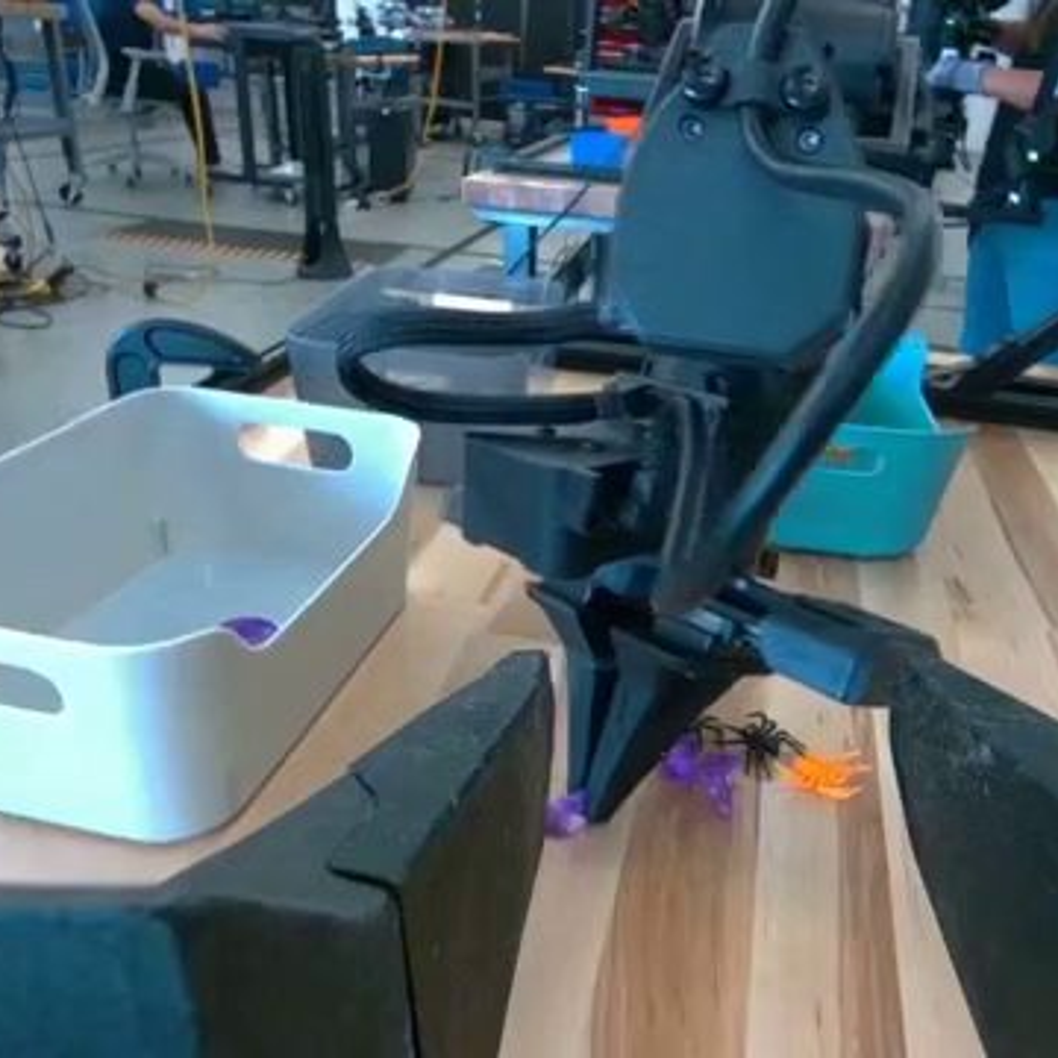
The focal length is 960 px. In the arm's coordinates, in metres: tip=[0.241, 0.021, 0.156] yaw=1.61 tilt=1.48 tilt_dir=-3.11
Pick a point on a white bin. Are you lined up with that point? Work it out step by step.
White bin: pixel (22, 603)
Going straight down, the gripper lands: below the image
Offset right in the image ≈ -0.247 m
Offset up in the image ≈ 0.233 m
Image right, in the arm's axes = (cos(yaw), sin(yaw)) = (cos(1.61), sin(1.61)) = (-0.039, 0.999)
Image up, in the arm's axes = (-sin(yaw), cos(yaw)) = (-0.999, -0.039)
Move = offset right × image right + offset up × image up = -0.247 × (-0.039, 0.999) + 0.233 × (-0.999, -0.039) = (-0.223, -0.256) m
Goal = tip + move = (0.241, 0.021) + (-0.223, -0.256) = (0.018, -0.235) m
Distance to move = √((-0.223)² + (-0.256)²) = 0.340 m
Lined up (within 0.02 m)? 0.340 ≥ 0.02, so no
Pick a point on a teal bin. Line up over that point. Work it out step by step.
Teal bin: pixel (868, 495)
Going straight down, the gripper lands: below the image
Offset right in the image ≈ 0.111 m
Offset up in the image ≈ 0.357 m
Image right, in the arm's axes = (cos(yaw), sin(yaw)) = (cos(1.61), sin(1.61)) = (-0.039, 0.999)
Image up, in the arm's axes = (-sin(yaw), cos(yaw)) = (-0.999, -0.039)
Move = offset right × image right + offset up × image up = 0.111 × (-0.039, 0.999) + 0.357 × (-0.999, -0.039) = (-0.361, 0.097) m
Goal = tip + move = (0.241, 0.021) + (-0.361, 0.097) = (-0.120, 0.118) m
Distance to move = √((-0.361)² + 0.097²) = 0.374 m
Already lined up (within 0.02 m)? 0.374 ≥ 0.02, so no
